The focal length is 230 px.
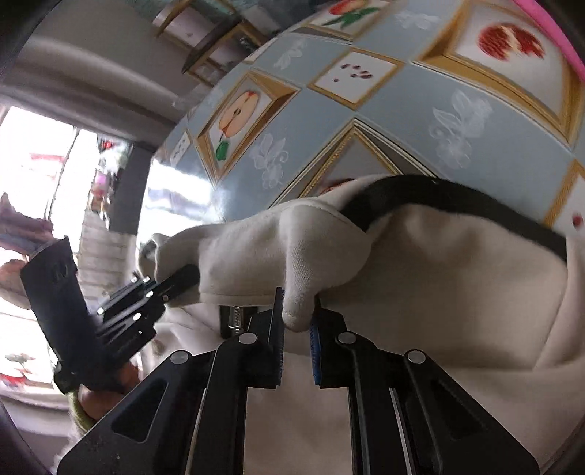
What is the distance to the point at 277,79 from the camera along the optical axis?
0.199 m

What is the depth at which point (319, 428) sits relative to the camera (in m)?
0.099

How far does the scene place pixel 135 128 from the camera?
40.69 inches

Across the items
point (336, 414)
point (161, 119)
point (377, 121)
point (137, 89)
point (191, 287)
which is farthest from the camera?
point (161, 119)

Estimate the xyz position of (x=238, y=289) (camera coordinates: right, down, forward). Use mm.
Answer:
(-38, 31, 136)

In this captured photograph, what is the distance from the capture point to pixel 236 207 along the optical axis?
0.194m

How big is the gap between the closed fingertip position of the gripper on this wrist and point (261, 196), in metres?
0.091

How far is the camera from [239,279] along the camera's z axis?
133 millimetres

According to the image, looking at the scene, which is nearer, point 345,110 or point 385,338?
point 385,338

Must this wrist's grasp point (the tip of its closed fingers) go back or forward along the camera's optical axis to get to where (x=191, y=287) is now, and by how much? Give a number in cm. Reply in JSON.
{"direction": "forward", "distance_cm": 3.8}

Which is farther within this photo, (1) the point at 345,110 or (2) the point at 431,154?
(1) the point at 345,110

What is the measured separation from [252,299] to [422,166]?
0.131m

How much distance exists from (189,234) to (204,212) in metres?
0.064

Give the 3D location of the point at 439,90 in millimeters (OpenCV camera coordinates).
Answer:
(92, -97, 100)

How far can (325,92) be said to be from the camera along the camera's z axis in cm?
15.9

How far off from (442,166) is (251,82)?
0.798ft

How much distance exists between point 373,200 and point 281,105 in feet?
0.483

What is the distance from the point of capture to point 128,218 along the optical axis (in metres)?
1.122

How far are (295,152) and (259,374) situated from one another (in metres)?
0.152

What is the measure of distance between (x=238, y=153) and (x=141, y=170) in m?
1.328

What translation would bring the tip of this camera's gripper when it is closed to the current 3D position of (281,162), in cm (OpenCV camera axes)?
(-1.5, -9.8, 4.3)

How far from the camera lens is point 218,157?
22.8 cm

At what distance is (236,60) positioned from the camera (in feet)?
3.811

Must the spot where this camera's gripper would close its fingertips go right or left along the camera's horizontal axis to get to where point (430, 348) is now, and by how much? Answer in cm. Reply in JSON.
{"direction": "right", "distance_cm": 6.5}

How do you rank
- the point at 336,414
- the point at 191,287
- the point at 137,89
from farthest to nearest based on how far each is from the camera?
the point at 137,89
the point at 191,287
the point at 336,414

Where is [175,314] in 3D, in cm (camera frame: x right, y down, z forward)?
(-12.8, 7.7, 19.9)

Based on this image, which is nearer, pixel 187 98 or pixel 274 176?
pixel 274 176
